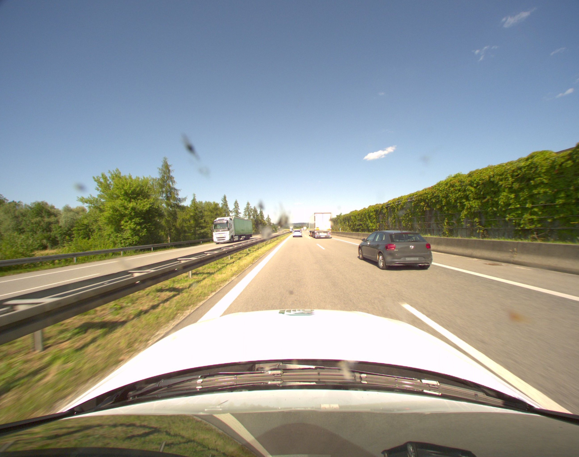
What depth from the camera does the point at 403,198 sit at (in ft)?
67.9

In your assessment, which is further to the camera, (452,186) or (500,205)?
(452,186)

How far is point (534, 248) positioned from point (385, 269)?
17.9 ft

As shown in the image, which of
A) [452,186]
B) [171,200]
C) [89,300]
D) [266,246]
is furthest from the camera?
[171,200]

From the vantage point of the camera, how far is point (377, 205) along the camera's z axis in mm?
27071

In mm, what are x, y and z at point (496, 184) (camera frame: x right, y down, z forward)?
(10458, -2161, 11174)

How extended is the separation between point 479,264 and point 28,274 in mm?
21266

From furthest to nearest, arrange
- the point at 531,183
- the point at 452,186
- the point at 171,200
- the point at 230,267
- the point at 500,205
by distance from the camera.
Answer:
the point at 171,200
the point at 452,186
the point at 500,205
the point at 531,183
the point at 230,267

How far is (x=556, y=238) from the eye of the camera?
8.84 meters

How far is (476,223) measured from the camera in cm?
1253

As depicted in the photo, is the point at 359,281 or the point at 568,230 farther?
the point at 568,230

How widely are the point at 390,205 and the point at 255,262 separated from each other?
18349mm

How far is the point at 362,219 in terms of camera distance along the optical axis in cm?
3358

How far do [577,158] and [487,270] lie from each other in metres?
5.53

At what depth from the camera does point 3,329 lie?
2246 millimetres

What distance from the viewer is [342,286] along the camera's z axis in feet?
18.2

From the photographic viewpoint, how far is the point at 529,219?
32.2 ft

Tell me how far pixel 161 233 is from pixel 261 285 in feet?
99.4

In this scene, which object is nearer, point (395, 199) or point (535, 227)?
point (535, 227)

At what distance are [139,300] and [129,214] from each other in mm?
22756

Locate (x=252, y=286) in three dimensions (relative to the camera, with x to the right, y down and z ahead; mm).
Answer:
(-1090, 1543, 5686)

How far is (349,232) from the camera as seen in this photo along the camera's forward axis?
36.0 meters

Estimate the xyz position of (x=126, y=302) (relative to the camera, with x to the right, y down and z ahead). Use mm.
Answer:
(-3529, 1564, 4590)
